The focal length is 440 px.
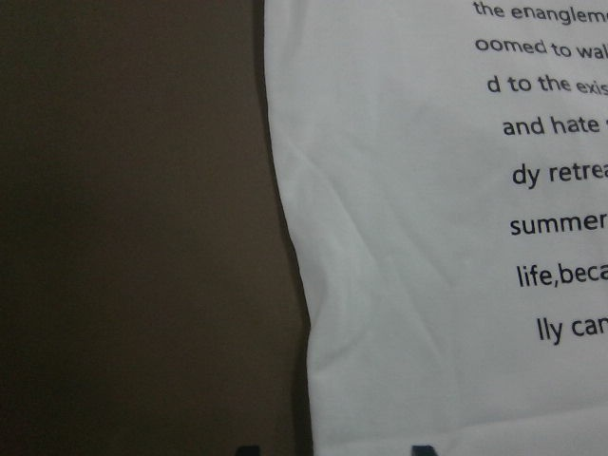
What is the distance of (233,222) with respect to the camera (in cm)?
17.9

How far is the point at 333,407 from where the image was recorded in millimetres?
164

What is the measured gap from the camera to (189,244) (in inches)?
6.86

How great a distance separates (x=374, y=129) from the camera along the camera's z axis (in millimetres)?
195

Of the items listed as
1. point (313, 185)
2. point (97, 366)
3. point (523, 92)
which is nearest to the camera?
point (97, 366)

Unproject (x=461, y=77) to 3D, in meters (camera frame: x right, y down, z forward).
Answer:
(0.073, -0.071, 0.206)

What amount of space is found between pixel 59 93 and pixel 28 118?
1.6 cm

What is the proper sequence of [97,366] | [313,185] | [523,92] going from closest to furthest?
[97,366] → [313,185] → [523,92]

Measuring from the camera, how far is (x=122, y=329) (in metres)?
0.163

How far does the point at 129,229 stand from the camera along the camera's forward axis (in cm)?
17.2

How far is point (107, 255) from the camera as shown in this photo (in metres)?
0.169

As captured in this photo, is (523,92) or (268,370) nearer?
(268,370)

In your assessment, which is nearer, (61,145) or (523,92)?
(61,145)

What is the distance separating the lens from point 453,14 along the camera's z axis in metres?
0.215

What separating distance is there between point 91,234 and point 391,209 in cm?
12.0

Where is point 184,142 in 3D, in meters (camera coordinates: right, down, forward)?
(-0.050, -0.037, 0.184)

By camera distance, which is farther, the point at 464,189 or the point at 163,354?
the point at 464,189

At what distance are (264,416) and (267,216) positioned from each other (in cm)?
7.7

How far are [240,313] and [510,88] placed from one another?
160mm

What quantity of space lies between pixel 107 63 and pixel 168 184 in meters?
0.061

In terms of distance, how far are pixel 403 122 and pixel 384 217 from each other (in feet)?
0.149

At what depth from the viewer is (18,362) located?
6.13 inches

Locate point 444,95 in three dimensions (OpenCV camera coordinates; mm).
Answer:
(64, -62, 202)
